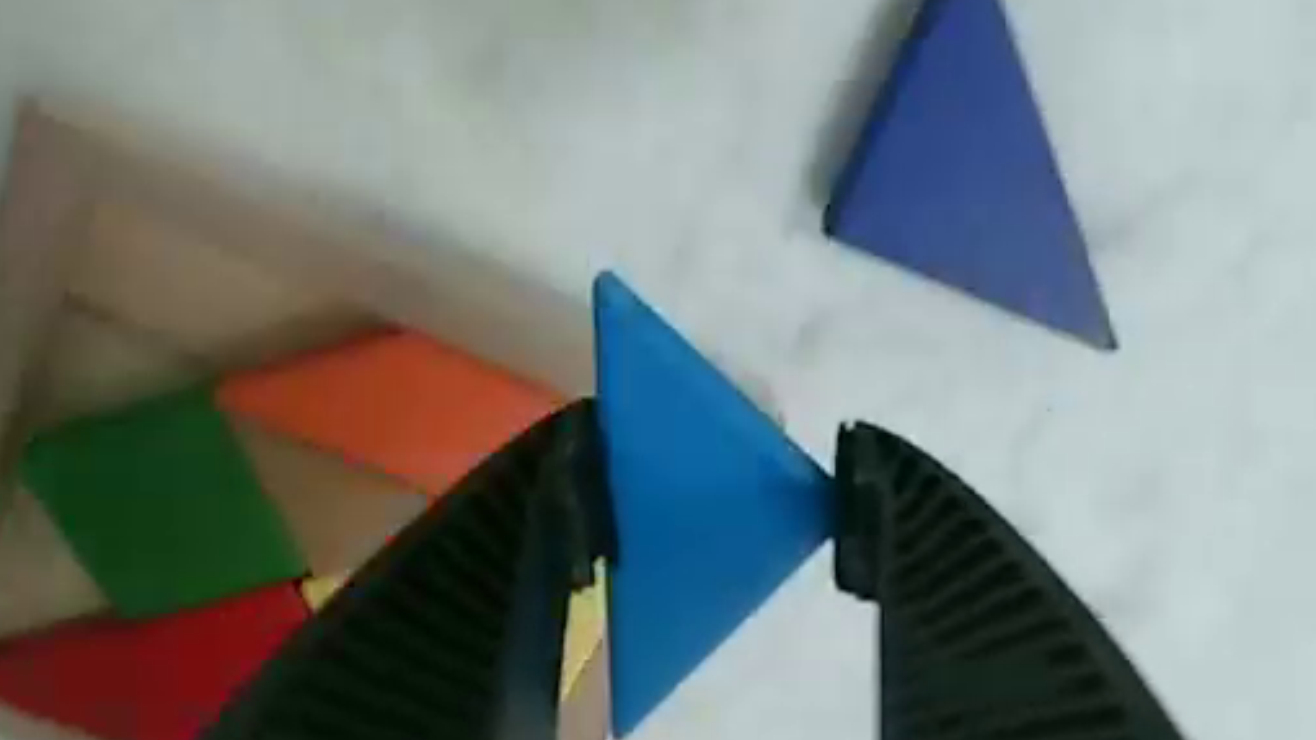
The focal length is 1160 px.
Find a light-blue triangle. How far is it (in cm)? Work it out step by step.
Location: (720, 500)
Edges: (613, 504), (830, 494)
Size in pixels = √((830 - 613)² + (504 - 494)²) = 217 px
True size ≈ 2.4 cm
Depth = focal length × true size / size in pixels = 1160 × 2.4 / 217 = 12.8 cm
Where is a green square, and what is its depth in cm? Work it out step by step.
Location: (151, 492)
Edges: (106, 414), (209, 602)
Size in pixels = √((209 - 106)² + (602 - 414)²) = 214 px
True size ≈ 3.5 cm
Depth = focal length × true size / size in pixels = 1160 × 3.5 / 214 = 19.0 cm
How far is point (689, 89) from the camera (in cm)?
16.4
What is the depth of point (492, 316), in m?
0.17
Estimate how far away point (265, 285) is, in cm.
17.4
